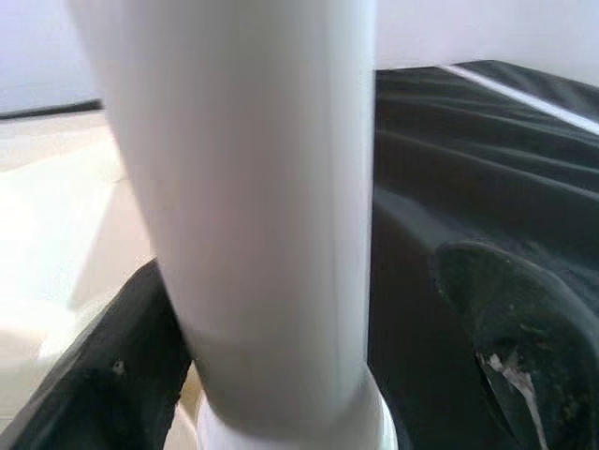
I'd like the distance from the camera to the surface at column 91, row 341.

6.2 cm.

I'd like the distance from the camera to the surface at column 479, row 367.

7.5 cm.

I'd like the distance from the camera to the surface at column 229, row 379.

6.8 cm.

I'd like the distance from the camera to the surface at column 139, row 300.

6.6 cm.

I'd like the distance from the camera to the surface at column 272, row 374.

6.5 cm.

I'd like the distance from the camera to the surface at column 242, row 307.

6.0 cm.

